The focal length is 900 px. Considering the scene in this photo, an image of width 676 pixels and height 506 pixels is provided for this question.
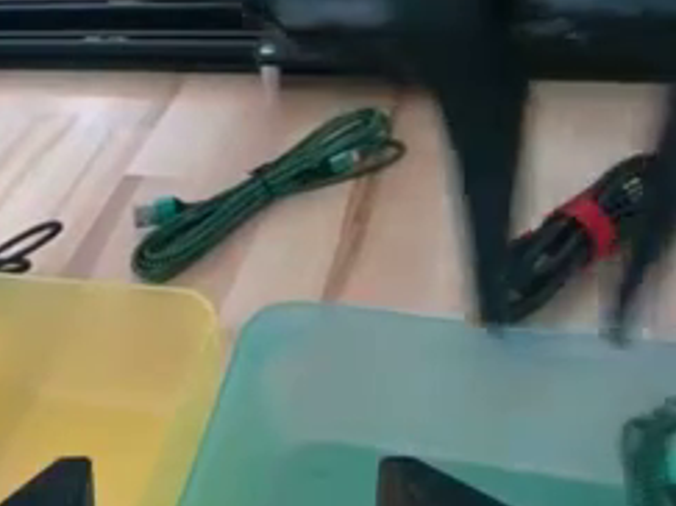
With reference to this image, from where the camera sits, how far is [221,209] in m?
0.47

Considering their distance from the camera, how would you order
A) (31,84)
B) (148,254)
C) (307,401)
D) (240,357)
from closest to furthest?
(240,357)
(307,401)
(148,254)
(31,84)

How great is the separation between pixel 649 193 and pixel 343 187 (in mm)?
287

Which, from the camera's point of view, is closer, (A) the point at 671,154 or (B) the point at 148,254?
(A) the point at 671,154

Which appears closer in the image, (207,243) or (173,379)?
(173,379)

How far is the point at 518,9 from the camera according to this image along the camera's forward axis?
9.09 inches

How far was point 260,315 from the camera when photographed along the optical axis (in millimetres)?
327

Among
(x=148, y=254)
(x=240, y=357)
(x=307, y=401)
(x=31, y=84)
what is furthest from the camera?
(x=31, y=84)

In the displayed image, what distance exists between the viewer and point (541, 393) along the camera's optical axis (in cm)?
33.4

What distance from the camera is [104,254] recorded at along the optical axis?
46.6cm

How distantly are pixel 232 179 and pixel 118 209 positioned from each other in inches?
2.62

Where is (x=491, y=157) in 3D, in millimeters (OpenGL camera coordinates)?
(35, 22, -231)

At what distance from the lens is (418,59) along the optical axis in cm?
22.9

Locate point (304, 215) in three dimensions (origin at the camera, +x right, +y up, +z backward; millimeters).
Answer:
(-19, 19, -481)

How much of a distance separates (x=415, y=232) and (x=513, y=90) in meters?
0.23

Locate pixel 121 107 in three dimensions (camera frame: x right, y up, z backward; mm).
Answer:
(-142, 96, -586)

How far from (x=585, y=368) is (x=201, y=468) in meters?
0.14

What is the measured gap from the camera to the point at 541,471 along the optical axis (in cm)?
35.1

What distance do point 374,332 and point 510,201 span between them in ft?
0.36

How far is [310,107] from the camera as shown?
1.856 feet

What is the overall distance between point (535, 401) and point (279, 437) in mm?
97

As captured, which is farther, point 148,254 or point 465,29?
point 148,254

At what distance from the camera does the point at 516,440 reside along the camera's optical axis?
0.35m
